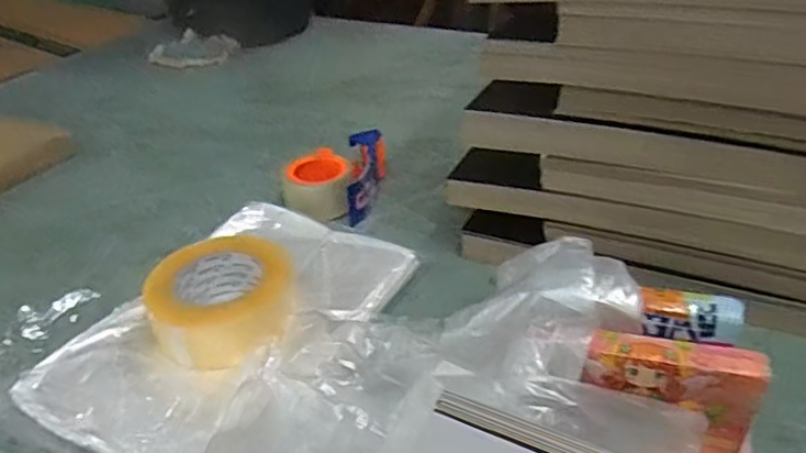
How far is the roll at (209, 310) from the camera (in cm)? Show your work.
Edge pixels: (141, 295), (295, 295)
Actual size ≈ 14.2 cm
Apparent size = 295 - 141 = 154 px
Focal length ≈ 650 px
Distance from the camera = focal length * actual size / apparent size = 650 * 14.2 / 154 = 59.9 cm
